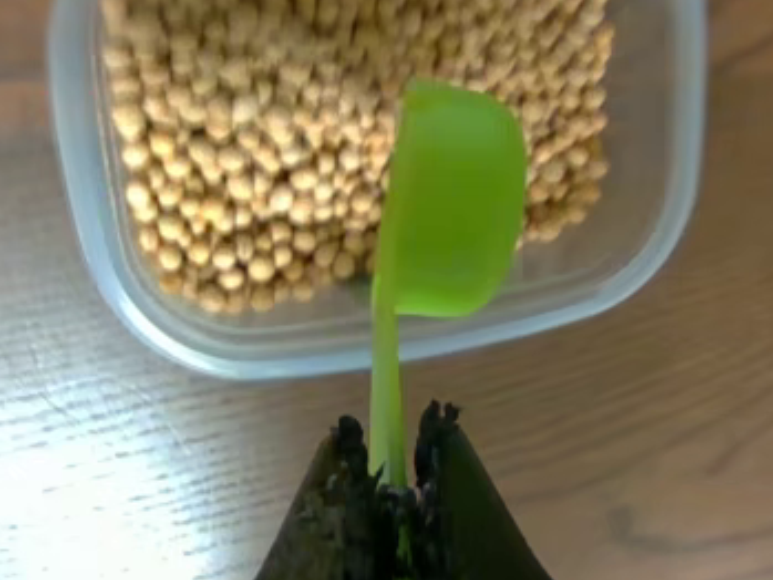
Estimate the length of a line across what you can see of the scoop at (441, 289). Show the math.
Real size ≈ 2.0 cm
Edges: (374, 278), (489, 297)
Size in the image = √((489 − 374)² + (297 − 278)²) = 117 px
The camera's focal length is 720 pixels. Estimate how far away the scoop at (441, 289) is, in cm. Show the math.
Distance from the camera = focal length × real size ÷ size in the image = 720 × 2.0 ÷ 117 = 12.3 cm
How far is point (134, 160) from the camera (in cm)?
15.9
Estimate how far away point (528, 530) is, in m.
0.299
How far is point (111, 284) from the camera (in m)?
0.154
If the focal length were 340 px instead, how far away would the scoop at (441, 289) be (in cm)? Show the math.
Distance from the camera = focal length × real size ÷ size in the image = 340 × 2.0 ÷ 117 = 5.8 cm
